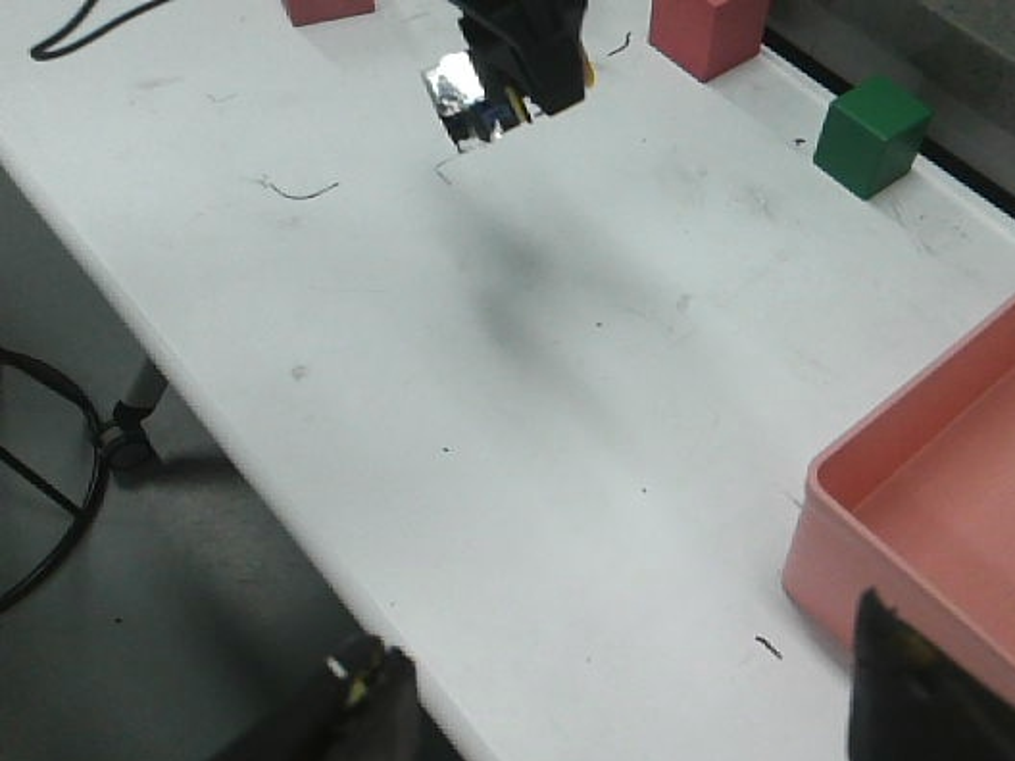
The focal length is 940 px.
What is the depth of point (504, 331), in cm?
54.3
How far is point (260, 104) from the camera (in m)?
0.633
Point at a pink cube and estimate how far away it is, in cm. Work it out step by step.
Pixel: (706, 37)
Edges: (650, 41), (760, 41)
Span in pixels = 760 − 650 = 110 px
Real span ≈ 7.9 cm
Distance = focal length × real span ÷ span in pixels = 940 × 7.9 ÷ 110 = 67.5 cm
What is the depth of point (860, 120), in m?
0.594
